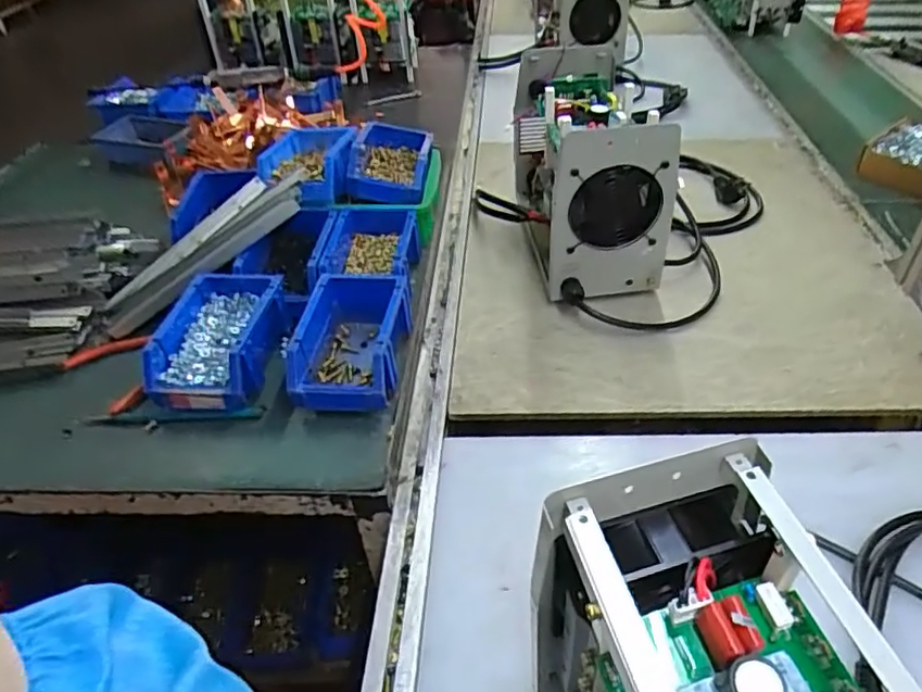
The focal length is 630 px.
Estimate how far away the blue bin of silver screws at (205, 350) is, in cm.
69.0
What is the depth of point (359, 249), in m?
0.775
